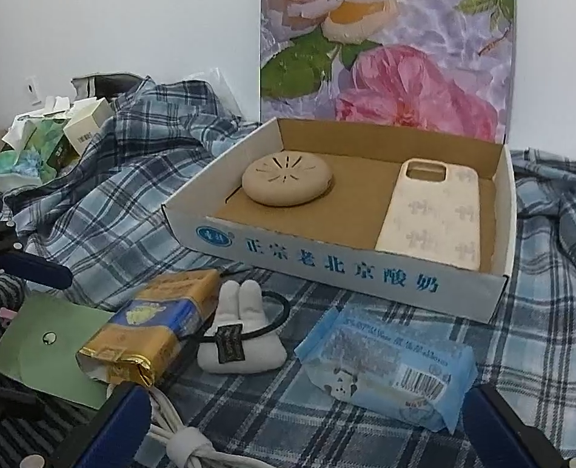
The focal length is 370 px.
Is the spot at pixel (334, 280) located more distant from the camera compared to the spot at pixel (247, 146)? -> No.
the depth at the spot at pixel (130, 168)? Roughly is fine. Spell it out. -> Thirty-nine centimetres.
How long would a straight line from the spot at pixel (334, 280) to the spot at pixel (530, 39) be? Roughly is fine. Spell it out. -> Thirty-five centimetres.
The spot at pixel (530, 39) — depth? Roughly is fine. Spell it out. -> Thirty-one centimetres.
